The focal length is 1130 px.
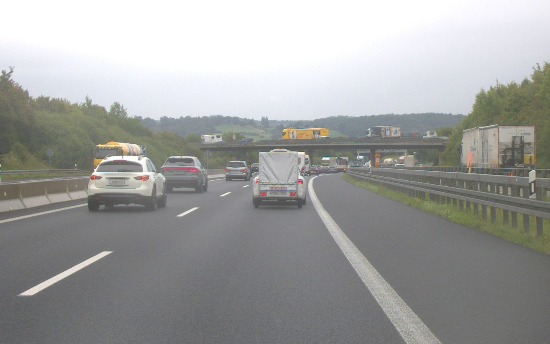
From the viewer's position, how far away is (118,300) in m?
12.2

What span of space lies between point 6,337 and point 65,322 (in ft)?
2.99

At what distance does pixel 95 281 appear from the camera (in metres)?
14.1

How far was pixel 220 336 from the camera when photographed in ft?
32.1

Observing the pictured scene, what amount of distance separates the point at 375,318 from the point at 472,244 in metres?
10.2

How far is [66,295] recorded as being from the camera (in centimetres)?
1263

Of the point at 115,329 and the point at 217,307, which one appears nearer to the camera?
the point at 115,329

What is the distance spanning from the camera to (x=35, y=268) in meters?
15.5

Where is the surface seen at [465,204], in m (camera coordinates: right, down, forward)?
(5.88, 1.00, 34.98)

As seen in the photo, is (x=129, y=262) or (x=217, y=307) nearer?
(x=217, y=307)

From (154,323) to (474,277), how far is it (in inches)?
223

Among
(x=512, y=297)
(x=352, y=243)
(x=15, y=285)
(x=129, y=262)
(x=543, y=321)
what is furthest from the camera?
(x=352, y=243)

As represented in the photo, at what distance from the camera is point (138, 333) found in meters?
9.92

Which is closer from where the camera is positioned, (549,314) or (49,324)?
(49,324)

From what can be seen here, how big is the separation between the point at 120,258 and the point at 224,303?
18.0 ft

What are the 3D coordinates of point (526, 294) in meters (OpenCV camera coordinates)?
(2.91, 1.40, 13.10)

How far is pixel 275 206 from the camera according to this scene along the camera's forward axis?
3536 cm

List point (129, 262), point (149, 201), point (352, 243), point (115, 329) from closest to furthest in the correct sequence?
point (115, 329) < point (129, 262) < point (352, 243) < point (149, 201)

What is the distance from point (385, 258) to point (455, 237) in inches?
206

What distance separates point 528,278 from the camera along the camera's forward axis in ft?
49.0

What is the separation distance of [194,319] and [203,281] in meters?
3.28

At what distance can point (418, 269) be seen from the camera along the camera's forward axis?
52.7ft

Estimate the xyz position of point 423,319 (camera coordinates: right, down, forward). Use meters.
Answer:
(1.42, 1.40, 10.84)
